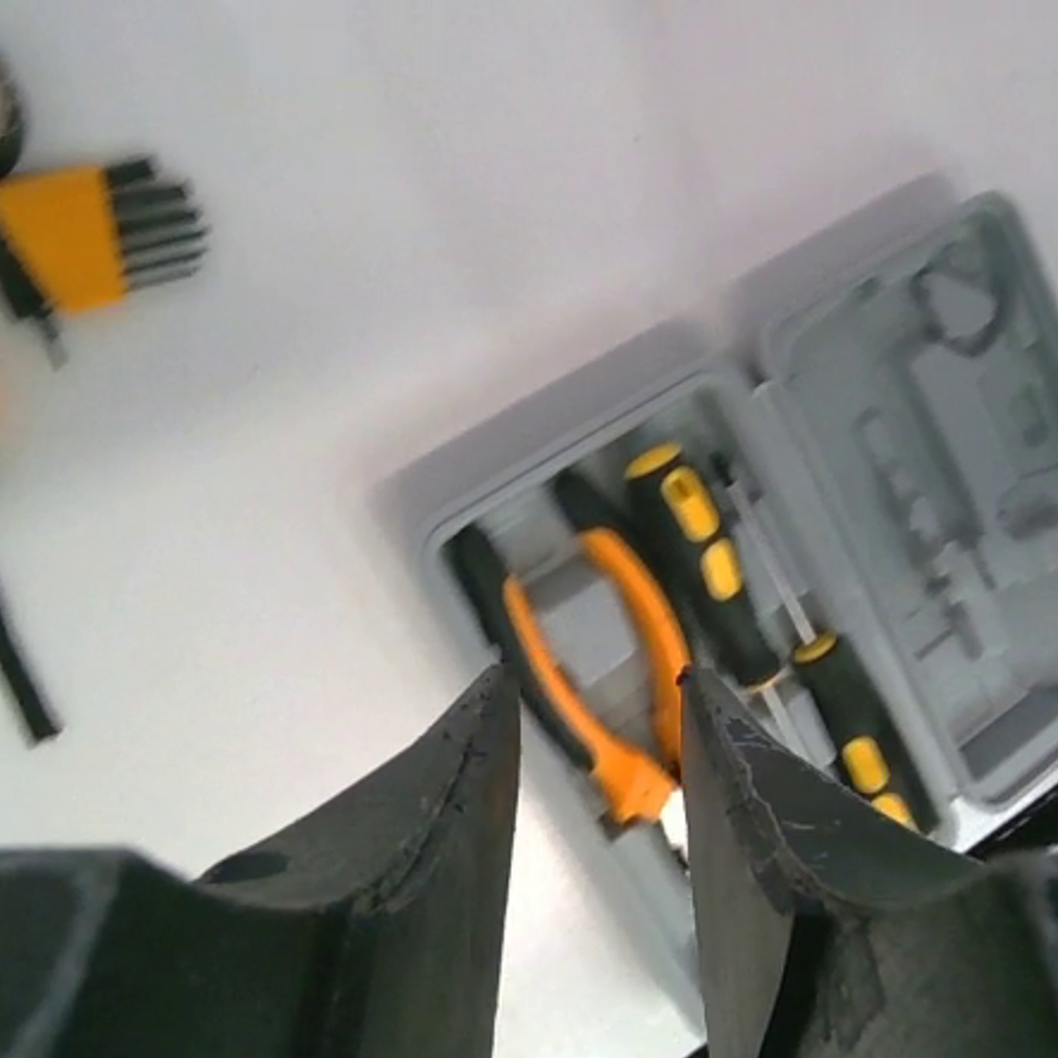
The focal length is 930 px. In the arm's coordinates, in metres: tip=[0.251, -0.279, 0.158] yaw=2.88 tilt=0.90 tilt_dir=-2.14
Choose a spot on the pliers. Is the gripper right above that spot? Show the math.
Pliers: pixel (638, 782)
Where the gripper would land: (439, 622)
Error right in the picture ≈ 0.057 m
Error up in the picture ≈ -0.051 m
Picture right, in the arm's axes = (cos(yaw), sin(yaw)) = (cos(2.88), sin(2.88)) = (-0.966, 0.259)
Picture up, in the arm's axes = (-sin(yaw), cos(yaw)) = (-0.259, -0.966)
Move = error right × picture right + error up × picture up = 0.057 × (-0.966, 0.259) + (-0.051) × (-0.259, -0.966) = (-0.042, 0.064) m
Target = tip + move = (0.251, -0.279) + (-0.042, 0.064) = (0.209, -0.215) m
Distance to move = √((-0.042)² + 0.064²) = 0.077 m
Lined up (within 0.02 m)? 0.077 ≥ 0.02, so no
